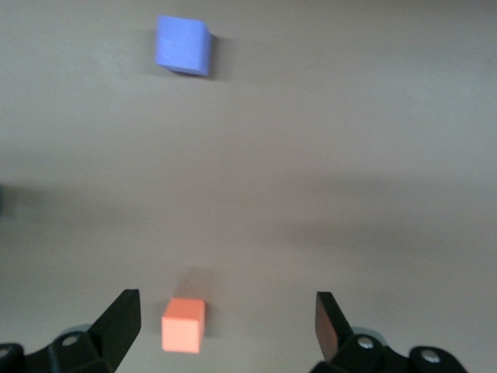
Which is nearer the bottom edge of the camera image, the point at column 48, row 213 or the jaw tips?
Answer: The jaw tips are nearer the bottom of the camera image than the point at column 48, row 213.
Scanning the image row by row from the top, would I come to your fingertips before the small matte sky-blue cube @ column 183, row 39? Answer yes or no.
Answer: No.
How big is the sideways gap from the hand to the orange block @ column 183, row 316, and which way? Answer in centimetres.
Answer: 10.1 centimetres to the left, approximately.
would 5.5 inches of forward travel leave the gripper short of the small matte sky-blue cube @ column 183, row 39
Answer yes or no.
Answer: Yes.
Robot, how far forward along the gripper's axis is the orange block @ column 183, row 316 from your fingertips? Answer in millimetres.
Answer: Around 330 millimetres forward.
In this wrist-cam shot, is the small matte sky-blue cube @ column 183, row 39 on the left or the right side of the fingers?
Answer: The small matte sky-blue cube @ column 183, row 39? left.
